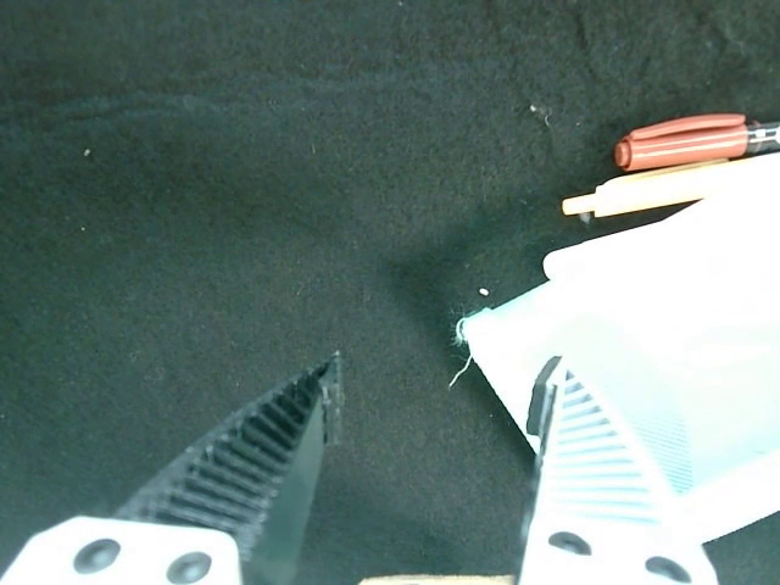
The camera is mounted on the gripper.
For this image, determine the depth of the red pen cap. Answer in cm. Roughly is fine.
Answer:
19 centimeters
